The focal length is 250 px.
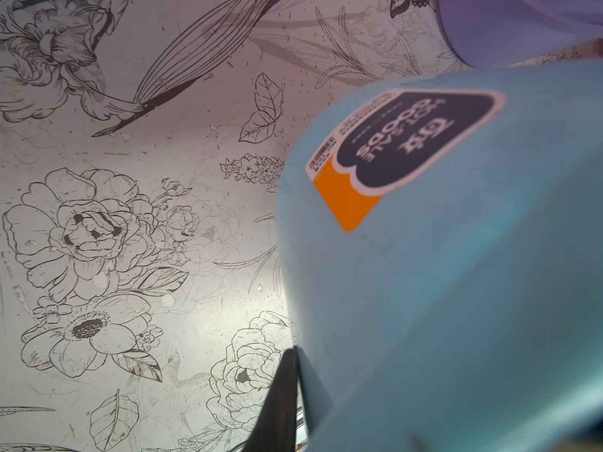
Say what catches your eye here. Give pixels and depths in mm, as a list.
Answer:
- flower-printed tabletop (118, 234): 235 mm

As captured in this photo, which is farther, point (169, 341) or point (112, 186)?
point (169, 341)

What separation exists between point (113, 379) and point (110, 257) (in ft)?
0.36

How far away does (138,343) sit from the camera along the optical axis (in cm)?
25.2

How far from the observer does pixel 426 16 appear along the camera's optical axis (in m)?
0.29

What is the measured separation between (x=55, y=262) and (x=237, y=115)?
7.76 inches

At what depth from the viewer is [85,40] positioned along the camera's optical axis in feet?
0.69

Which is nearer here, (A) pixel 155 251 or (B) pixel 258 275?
(A) pixel 155 251

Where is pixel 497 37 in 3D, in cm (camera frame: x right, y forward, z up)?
(20.9, 25.7, 18.8)

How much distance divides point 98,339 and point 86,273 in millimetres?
60

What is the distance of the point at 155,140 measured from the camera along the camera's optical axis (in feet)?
0.76

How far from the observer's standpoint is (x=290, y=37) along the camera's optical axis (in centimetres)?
25.2

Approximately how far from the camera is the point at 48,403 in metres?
0.24

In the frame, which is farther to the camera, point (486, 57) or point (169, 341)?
point (486, 57)

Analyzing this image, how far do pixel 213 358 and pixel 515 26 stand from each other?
433 millimetres

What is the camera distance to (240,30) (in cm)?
23.9

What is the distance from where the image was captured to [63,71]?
0.683ft

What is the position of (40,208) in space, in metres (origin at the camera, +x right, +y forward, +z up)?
(-0.213, 0.217, 0.014)
